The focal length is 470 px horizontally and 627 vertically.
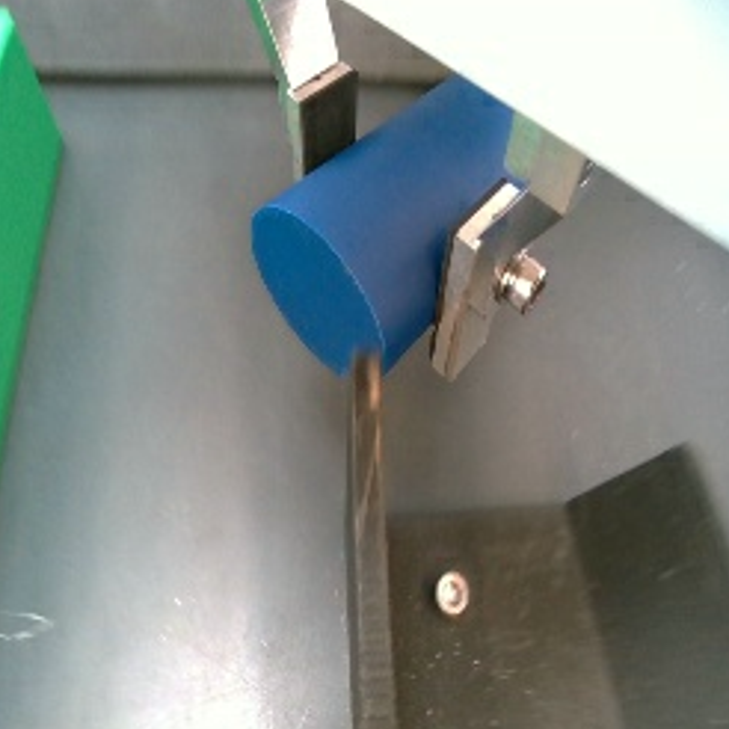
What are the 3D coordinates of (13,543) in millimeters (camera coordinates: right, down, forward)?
(-117, 45, 151)

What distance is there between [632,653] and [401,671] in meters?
0.067

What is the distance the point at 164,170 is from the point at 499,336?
0.181 m

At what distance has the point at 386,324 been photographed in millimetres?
117

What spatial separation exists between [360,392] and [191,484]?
0.303ft

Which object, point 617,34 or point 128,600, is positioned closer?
point 617,34

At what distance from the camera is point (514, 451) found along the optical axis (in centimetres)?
17.8

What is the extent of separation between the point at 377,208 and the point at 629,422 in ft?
0.430

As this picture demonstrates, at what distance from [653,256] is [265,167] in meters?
0.201

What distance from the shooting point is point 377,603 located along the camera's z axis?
0.093 m

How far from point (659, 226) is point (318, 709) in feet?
0.777

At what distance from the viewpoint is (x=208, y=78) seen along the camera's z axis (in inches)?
10.81

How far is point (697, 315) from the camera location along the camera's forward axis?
0.706 feet

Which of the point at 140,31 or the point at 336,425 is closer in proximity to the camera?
the point at 336,425

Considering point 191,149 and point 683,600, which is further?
point 191,149

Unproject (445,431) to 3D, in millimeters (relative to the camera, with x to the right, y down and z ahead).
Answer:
(31, 19, 180)

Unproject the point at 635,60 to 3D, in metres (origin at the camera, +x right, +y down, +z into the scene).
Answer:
(0.037, -0.031, 0.064)

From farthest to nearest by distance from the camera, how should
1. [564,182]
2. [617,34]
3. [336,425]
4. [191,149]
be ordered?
[191,149], [336,425], [564,182], [617,34]

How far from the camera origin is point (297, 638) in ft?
0.471

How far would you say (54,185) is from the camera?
232mm

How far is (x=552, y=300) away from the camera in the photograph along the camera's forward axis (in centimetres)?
21.4

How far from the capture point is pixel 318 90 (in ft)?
0.455

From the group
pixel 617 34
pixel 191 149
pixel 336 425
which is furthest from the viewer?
pixel 191 149
